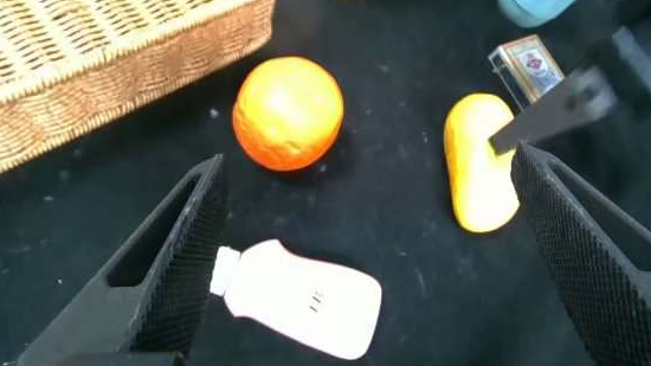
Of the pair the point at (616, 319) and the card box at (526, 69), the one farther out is the card box at (526, 69).
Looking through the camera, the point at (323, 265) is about 24.7 centimetres away.
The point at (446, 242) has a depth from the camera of 30.7 centimetres.
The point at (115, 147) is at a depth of 25.9 centimetres.
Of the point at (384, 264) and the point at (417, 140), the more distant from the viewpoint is the point at (417, 140).
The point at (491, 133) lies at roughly 30.0 centimetres from the camera.
